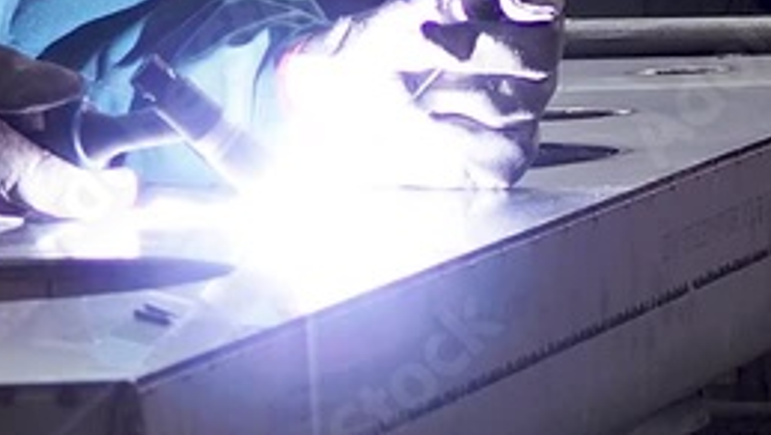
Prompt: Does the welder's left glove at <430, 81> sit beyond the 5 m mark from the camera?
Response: No.

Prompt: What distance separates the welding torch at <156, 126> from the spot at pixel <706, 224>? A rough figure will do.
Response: 0.4 m.

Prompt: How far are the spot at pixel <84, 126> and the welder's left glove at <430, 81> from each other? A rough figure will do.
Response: 0.3 m.

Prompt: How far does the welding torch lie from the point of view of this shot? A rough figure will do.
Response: 2.3 m.

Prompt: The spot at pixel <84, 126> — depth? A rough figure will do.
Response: 2.3 m.

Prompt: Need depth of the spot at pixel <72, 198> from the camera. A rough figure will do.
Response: 2.3 m.

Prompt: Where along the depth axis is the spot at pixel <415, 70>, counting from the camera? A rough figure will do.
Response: 2.5 m.

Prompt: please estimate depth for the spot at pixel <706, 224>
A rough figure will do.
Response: 2.3 m.

